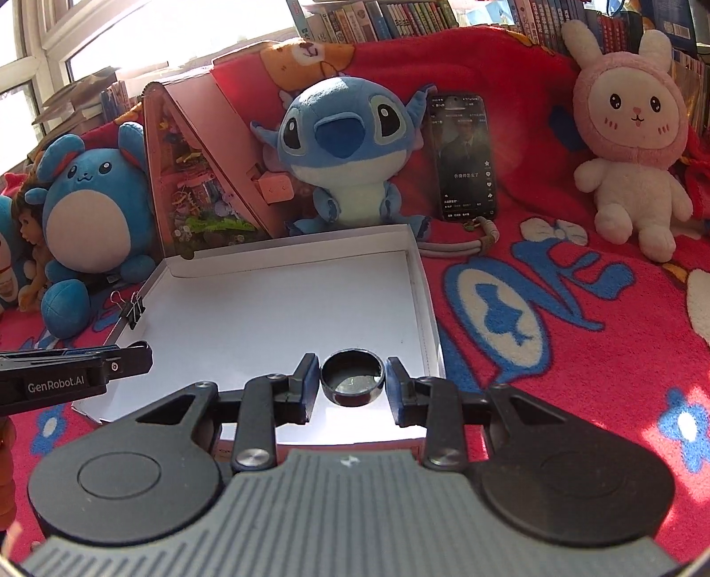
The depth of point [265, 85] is 373 mm.
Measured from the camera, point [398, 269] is 329 mm away.
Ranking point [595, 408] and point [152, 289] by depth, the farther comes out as point [152, 289].
